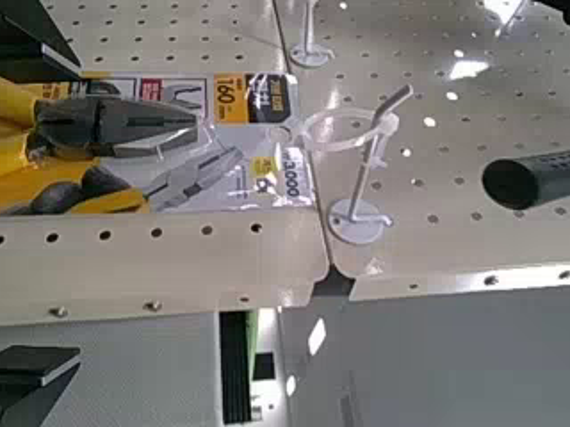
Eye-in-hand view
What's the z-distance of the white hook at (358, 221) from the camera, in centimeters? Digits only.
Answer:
23.5
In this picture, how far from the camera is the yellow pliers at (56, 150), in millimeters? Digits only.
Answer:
142
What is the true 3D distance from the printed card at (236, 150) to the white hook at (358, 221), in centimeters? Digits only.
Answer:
10.3
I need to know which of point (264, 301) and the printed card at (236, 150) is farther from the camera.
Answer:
point (264, 301)
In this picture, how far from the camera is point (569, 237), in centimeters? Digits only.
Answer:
24.6
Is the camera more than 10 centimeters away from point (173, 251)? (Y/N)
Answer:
Y
